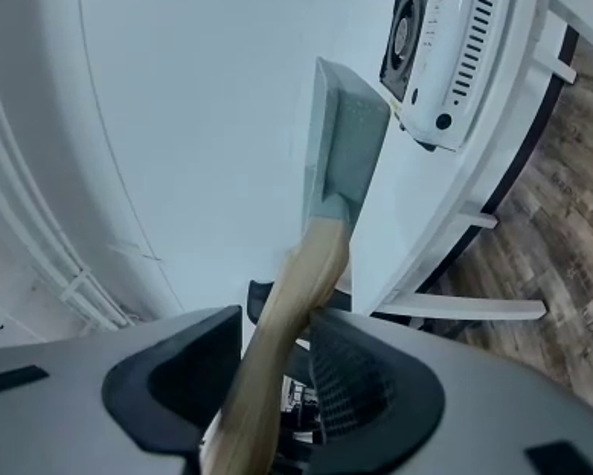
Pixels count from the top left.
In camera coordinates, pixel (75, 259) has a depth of 151.7 centimeters.
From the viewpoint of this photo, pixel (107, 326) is 204.1 centimeters away.
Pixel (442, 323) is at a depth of 123.7 centimeters.
